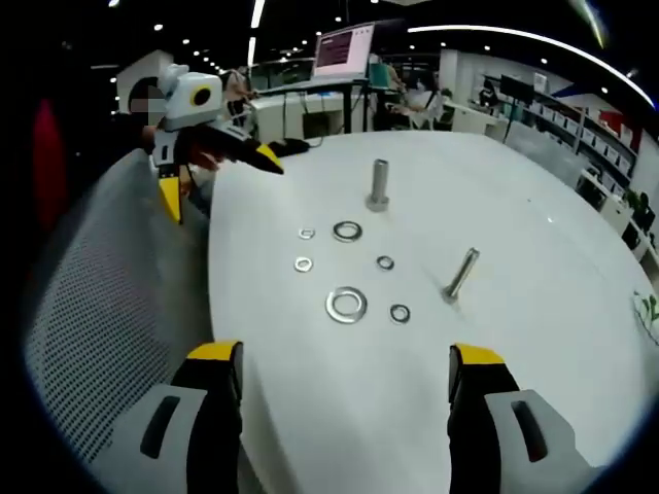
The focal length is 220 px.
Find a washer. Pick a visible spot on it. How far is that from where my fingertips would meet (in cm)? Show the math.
Where the fingertips would meet: pixel (343, 351), depth ≈ 12.5 cm
Washer: pixel (351, 292), depth ≈ 19.5 cm
Ahead = object depth - fingertip depth = 19.5 - 12.5 = 7.0 cm
Right of the fingertips ≈ 0.9 cm
Down from the fingertips ≈ -2.5 cm
Distance = sqrt(ahead^2 + right^2 + down^2) = sqrt(7.0^2 + 0.9^2 + (-2.5)^2) = 7.5 cm
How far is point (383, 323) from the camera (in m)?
0.172
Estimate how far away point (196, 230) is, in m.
0.264
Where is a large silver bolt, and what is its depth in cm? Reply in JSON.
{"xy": [449, 293], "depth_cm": 18.5}
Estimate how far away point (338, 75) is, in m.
0.636
